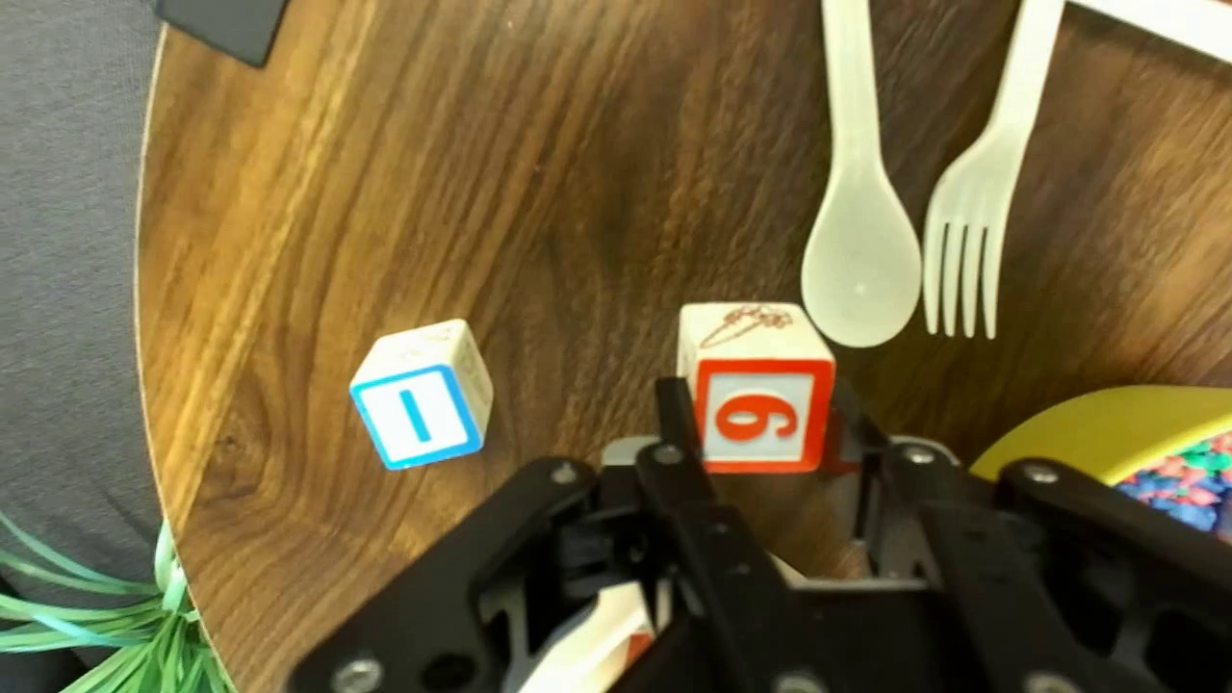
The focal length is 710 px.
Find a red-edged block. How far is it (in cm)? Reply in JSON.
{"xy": [755, 386], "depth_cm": 15.3}
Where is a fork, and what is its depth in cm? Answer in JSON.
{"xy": [972, 212], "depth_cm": 21.3}
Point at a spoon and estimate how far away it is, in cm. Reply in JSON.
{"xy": [861, 259], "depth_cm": 21.2}
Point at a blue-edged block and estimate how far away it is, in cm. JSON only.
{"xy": [417, 419], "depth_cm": 19.6}
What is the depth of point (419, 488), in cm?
24.1
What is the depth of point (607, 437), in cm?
23.8
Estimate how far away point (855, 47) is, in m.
0.189
